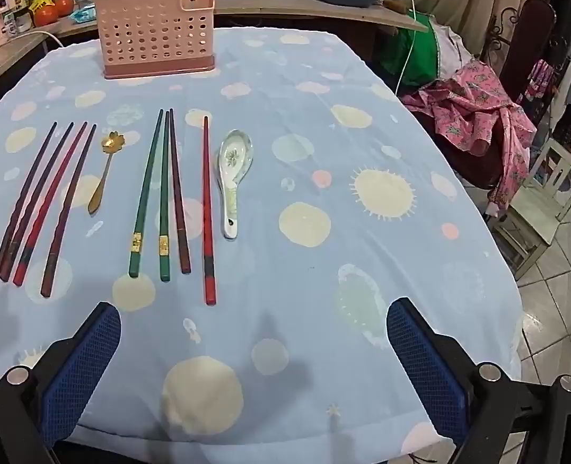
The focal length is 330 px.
<question>Tell me the depth offset from the spot at (x=426, y=307) to the spot at (x=467, y=14).
Options: 79 centimeters | 54 centimeters | 116 centimeters</question>
<answer>79 centimeters</answer>
<question>The spot at (x=217, y=236) and the spot at (x=467, y=14): distance?
Options: 226 centimeters | 343 centimeters | 521 centimeters | 149 centimeters</question>
<answer>149 centimeters</answer>
<question>The spot at (x=431, y=110) vs the spot at (x=300, y=211): is the first one farther from the camera?
Options: Yes | No</question>
<answer>Yes</answer>
<question>Depth of the spot at (x=305, y=295) from the viewer?
Options: 13 centimeters | 24 centimeters</question>
<answer>24 centimeters</answer>
